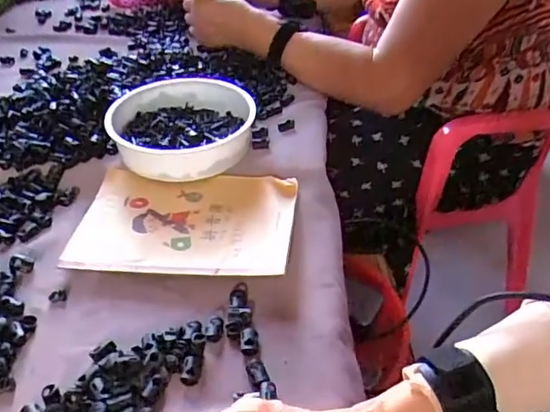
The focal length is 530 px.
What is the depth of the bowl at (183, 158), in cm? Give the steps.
Opposite edges: (103, 120), (254, 120)
Real size ≈ 17.3 cm
Apparent size = 254 - 103 = 151 px
Depth = focal length * real size / apparent size = 530 * 17.3 / 151 = 60.7 cm
